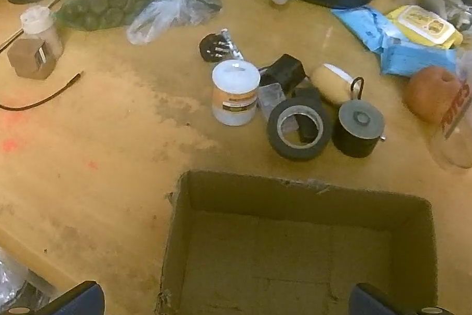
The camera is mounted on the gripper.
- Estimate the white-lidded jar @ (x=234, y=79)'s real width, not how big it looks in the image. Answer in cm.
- Best guess: 4.8 cm.
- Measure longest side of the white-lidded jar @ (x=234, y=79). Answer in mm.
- Around 76 mm, longest side.
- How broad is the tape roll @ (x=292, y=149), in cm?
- Just about 7.4 cm.
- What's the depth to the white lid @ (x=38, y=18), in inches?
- Around 17.6 in.
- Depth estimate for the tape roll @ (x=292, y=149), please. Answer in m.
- The depth is 0.419 m.
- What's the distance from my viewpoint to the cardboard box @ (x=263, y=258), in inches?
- Its depth is about 14.7 in.
